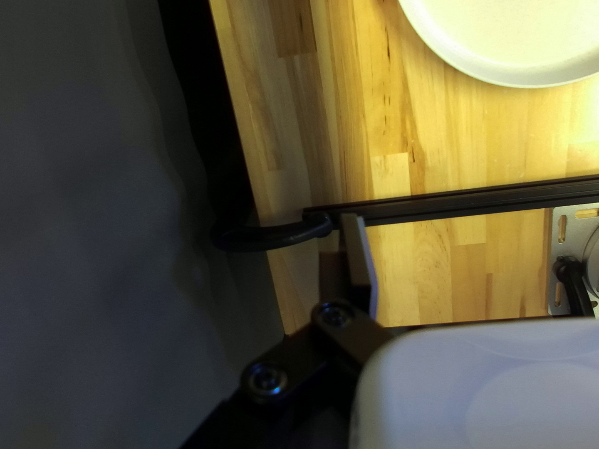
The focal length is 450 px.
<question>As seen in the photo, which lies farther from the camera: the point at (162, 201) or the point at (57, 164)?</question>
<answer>the point at (162, 201)</answer>
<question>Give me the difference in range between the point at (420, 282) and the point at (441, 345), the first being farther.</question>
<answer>38.6 cm</answer>
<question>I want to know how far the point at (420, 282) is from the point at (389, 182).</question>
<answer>11.5 cm</answer>
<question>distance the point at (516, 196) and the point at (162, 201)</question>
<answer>35.0 cm</answer>
